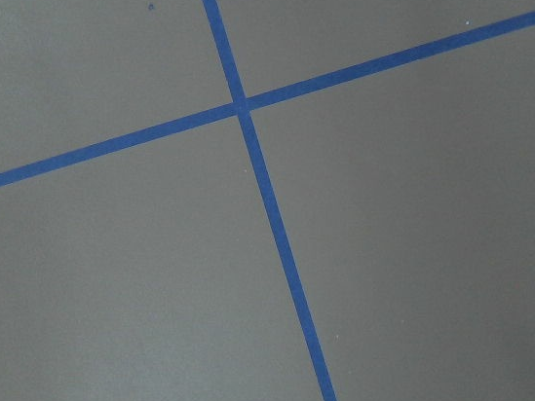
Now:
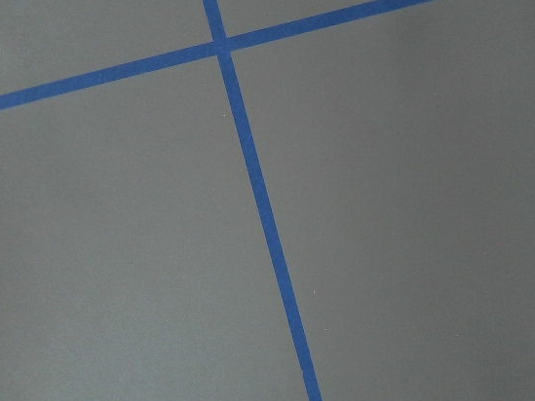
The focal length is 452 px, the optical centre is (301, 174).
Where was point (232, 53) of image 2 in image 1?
[251, 111]
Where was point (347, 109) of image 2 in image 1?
[363, 159]
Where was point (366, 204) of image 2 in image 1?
[385, 250]
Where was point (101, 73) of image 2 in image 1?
[132, 136]
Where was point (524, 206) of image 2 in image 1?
out of view
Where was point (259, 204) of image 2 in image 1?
[282, 252]
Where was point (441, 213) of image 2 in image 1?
[460, 256]
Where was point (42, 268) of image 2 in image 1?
[83, 317]
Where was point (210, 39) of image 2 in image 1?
[229, 101]
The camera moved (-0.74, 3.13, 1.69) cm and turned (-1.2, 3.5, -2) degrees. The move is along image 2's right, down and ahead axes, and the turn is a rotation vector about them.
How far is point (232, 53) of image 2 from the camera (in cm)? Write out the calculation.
In image 1: (251, 111)
Lens distortion: small
Corrected for the turn = (251, 111) rotated by (1.2, -3.5, 2) degrees = (225, 99)
Disparity in y = 99 − 53 = 46 px
Pixels from centre = 99 − 174 = -75 px
Depth = (focal length × move down − pixels from centre × move ahead) ÷ disparity = (452 × 3.13 − (-75) × 1.69) ÷ 46 = (1414.76 − (-126.75)) ÷ 46 = 1541.51 ÷ 46 = 33.5 cm
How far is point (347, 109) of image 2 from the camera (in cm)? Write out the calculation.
In image 1: (363, 159)
Lens distortion: small
Corrected for the turn = (363, 159) rotated by (1.2, -3.5, 2) degrees = (336, 151)
Disparity in y = 151 − 109 = 42 px
Pixels from centre = 151 − 174 = -23 px
Depth = (focal length × move down − pixels from centre × move ahead) ÷ disparity = (452 × 3.13 − (-23) × 1.69) ÷ 42 = (1414.76 − (-38.87)) ÷ 42 = 1453.63 ÷ 42 = 34.6 cm
